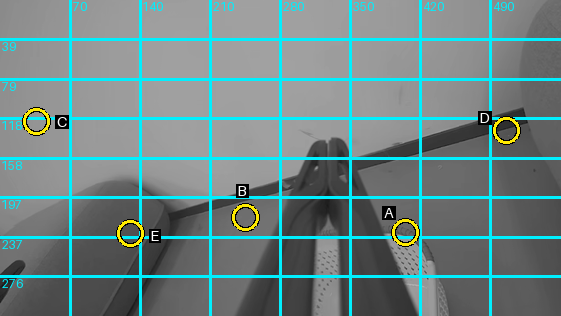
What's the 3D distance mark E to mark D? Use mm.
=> 1117 mm.
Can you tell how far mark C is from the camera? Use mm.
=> 983 mm.
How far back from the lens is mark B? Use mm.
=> 938 mm.
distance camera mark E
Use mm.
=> 1007 mm.
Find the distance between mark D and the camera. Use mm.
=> 525 mm.
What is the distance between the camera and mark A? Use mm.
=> 395 mm.
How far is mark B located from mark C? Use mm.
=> 761 mm.
